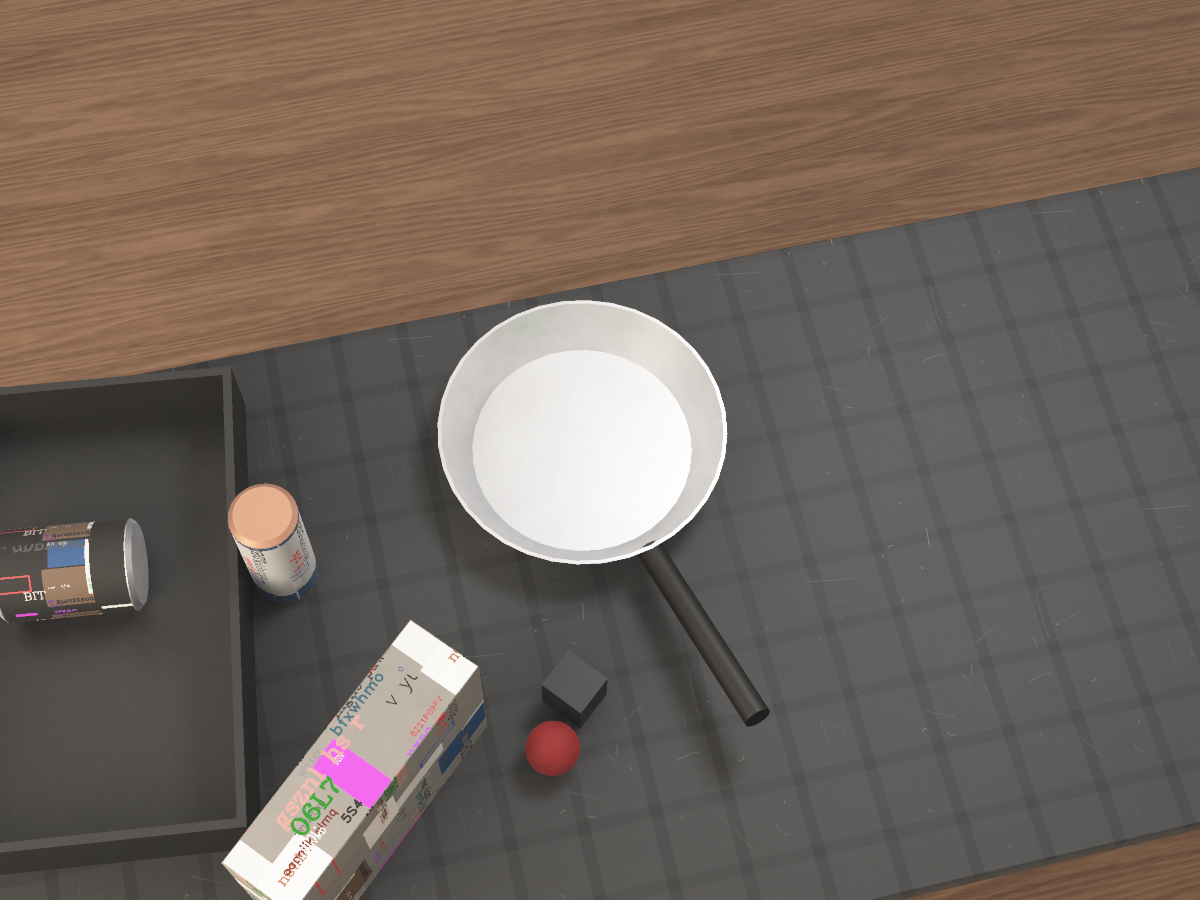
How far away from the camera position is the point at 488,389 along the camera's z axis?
62.11 inches

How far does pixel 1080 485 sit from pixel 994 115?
112.7 centimetres

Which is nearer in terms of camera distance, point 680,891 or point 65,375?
point 680,891

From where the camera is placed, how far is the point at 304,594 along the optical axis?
1502 mm

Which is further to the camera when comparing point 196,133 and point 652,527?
point 196,133

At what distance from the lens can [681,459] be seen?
1560 mm

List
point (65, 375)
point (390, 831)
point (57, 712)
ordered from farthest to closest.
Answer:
point (65, 375)
point (57, 712)
point (390, 831)

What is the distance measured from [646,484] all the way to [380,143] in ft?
3.70

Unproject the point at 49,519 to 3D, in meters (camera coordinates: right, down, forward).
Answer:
(-0.457, 0.058, 1.529)

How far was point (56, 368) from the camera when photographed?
2381 mm

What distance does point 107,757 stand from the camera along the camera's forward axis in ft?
4.75

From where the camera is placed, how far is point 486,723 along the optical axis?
1460 millimetres

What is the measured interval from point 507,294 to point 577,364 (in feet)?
2.82

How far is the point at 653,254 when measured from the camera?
8.085ft

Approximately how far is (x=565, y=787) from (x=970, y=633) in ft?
1.16

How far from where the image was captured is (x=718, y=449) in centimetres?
152.4

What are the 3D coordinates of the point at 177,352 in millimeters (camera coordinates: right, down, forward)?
(-549, -127, 2393)
